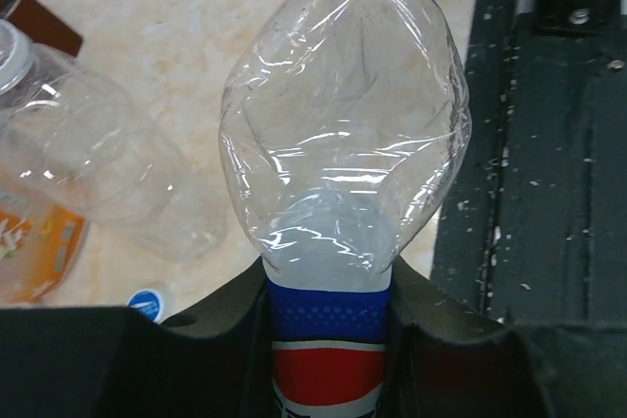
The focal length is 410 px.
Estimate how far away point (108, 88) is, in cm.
18.7
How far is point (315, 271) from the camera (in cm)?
8.8
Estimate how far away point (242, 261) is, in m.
0.308
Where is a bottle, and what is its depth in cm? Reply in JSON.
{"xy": [345, 119], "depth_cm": 9.4}
